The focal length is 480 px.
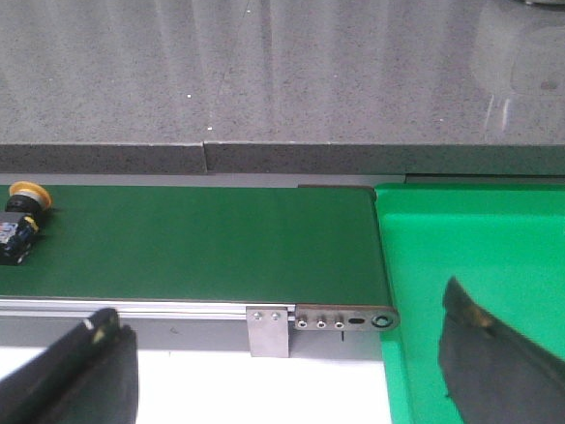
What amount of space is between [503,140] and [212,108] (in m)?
0.325

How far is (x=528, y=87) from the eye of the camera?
59.4 cm

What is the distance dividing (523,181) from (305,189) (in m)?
0.251

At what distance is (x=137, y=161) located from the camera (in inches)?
20.73

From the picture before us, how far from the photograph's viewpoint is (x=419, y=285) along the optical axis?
1.572 feet

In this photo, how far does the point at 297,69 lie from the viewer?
2.142ft

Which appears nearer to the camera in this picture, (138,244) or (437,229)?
(138,244)

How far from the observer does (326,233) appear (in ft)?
1.429

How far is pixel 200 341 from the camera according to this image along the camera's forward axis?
434 mm

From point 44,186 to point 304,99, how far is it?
0.310m

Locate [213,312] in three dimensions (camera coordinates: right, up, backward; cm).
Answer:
(-5.5, -8.0, -38.1)

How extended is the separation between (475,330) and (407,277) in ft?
1.320

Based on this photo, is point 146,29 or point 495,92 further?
point 146,29

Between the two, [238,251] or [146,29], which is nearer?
[238,251]

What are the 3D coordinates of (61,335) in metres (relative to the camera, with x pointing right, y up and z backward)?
(-0.205, -0.114, -0.442)

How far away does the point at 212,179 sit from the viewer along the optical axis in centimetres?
53.8

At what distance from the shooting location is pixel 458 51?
2.247 ft
